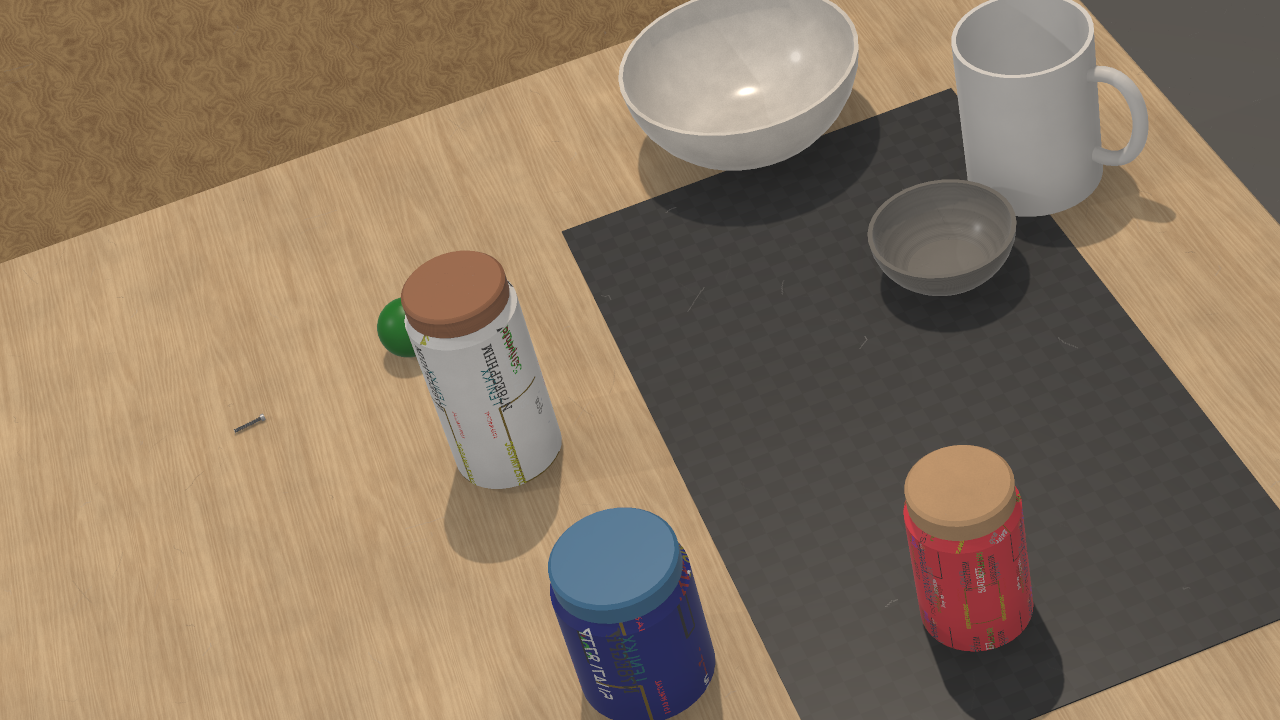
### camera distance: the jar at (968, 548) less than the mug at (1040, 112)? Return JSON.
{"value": true}

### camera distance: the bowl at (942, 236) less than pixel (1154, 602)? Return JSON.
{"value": false}

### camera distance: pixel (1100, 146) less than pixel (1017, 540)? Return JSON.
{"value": false}

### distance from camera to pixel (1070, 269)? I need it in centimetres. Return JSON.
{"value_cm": 138}

